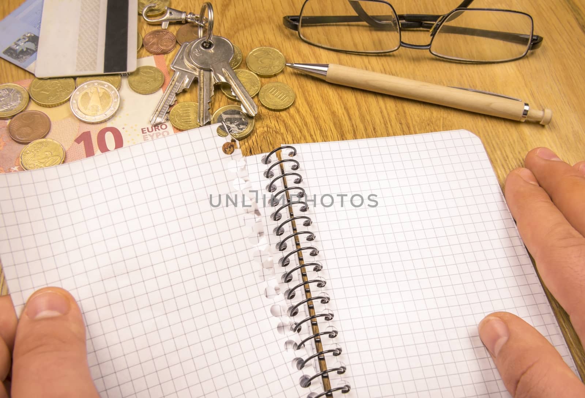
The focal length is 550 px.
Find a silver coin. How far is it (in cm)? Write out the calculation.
Position in the image: (95, 102)
Opposite edges: (71, 106), (119, 96)
Size in the image = sqrt((119 - 71)**2 + (106 - 96)**2) = 49 px
Real size ~ 2.5 cm
Distance from the camera = focal length * real size / size in the image = 550 * 2.5 / 49 = 28.1 cm
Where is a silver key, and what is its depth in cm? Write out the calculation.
Position in the image: (174, 86)
Opposite edges: (157, 124), (192, 42)
Size in the image = sqrt((192 - 157)**2 + (124 - 42)**2) = 89 px
Real size ~ 4.6 cm
Distance from the camera = focal length * real size / size in the image = 550 * 4.6 / 89 = 28.4 cm
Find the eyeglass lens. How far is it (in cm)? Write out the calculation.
Position in the image: (483, 36)
Opposite edges: (433, 40), (531, 33)
Size in the image = sqrt((531 - 433)**2 + (40 - 33)**2) = 98 px
Real size ~ 5.6 cm
Distance from the camera = focal length * real size / size in the image = 550 * 5.6 / 98 = 31.4 cm
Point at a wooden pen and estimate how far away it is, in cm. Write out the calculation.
Position in the image: (427, 91)
Opposite edges: (286, 64), (551, 117)
Size in the image = sqrt((551 - 286)**2 + (117 - 64)**2) = 270 px
Real size ~ 14.2 cm
Distance from the camera = focal length * real size / size in the image = 550 * 14.2 / 270 = 28.9 cm
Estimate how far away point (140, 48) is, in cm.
29.7
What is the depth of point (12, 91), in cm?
27.9
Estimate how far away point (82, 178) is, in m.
0.247
